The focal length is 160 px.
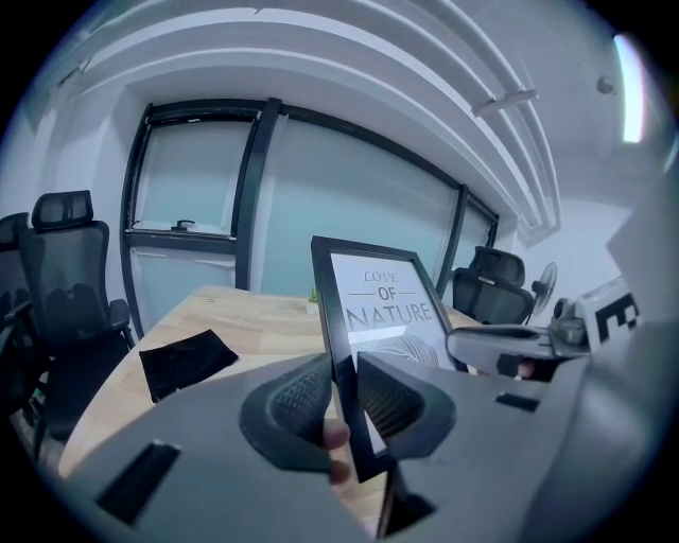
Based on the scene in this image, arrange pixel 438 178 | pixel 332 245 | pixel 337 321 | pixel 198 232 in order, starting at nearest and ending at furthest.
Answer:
pixel 337 321 → pixel 332 245 → pixel 198 232 → pixel 438 178

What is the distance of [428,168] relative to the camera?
1038mm

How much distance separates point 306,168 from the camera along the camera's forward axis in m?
0.85

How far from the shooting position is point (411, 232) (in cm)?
118.8

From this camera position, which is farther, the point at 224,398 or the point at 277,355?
the point at 277,355

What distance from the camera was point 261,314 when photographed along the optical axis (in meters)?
0.48

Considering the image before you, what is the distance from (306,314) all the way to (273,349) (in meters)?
0.20

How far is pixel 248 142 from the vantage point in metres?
0.65

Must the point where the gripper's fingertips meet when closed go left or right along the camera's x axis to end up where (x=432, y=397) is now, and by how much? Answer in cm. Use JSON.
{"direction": "right", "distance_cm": 2.8}

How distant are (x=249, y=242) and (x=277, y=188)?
0.36 meters

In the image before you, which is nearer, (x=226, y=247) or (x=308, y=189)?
(x=226, y=247)

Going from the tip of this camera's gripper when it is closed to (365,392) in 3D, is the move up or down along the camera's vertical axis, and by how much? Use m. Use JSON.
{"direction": "down", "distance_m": 0.029}

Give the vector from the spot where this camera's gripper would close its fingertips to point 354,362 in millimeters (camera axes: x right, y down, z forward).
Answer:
(1, 16, 2)

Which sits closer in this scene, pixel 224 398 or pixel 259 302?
pixel 224 398

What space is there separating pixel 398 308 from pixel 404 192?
1.21 m

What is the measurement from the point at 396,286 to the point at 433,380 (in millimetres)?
102

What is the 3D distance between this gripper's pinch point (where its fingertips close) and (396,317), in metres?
0.05

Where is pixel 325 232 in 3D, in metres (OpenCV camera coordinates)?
(-0.111, -0.250, 0.995)

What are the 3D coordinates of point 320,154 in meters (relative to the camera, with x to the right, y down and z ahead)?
(-0.134, -0.729, 0.848)

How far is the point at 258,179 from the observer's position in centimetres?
71.3

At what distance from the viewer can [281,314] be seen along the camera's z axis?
511mm

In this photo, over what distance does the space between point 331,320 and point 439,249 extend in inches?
60.21

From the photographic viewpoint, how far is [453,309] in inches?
34.00

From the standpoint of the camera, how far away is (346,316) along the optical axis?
12.7cm

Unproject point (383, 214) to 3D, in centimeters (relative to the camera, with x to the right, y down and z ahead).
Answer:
(29.3, -40.9, 108.1)

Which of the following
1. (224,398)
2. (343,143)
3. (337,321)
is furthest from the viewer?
(343,143)

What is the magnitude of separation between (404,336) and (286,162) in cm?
105.1
